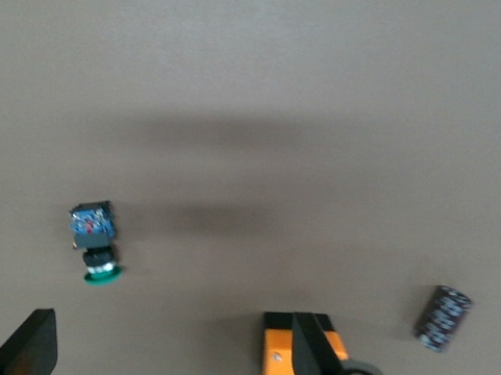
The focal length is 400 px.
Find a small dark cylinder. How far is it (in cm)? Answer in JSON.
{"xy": [444, 318], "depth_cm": 40.1}
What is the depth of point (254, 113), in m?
0.380
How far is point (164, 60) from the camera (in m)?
0.372
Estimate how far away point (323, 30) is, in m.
0.359
